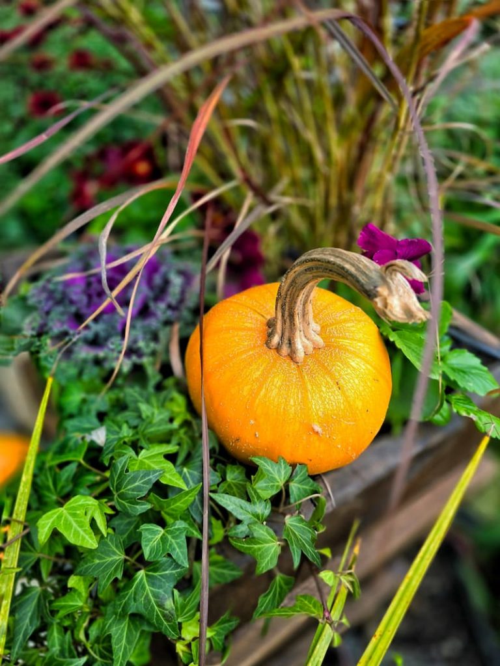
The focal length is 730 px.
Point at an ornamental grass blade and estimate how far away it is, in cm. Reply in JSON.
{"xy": [171, 206], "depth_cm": 51.0}
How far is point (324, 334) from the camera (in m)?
0.54
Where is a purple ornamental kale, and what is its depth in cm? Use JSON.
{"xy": [109, 326], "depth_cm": 67.1}
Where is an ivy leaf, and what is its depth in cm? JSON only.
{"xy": [153, 595], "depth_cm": 48.7}
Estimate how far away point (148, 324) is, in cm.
67.9
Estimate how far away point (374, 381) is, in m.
0.52
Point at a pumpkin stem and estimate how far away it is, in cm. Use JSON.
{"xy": [354, 274], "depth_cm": 44.9}
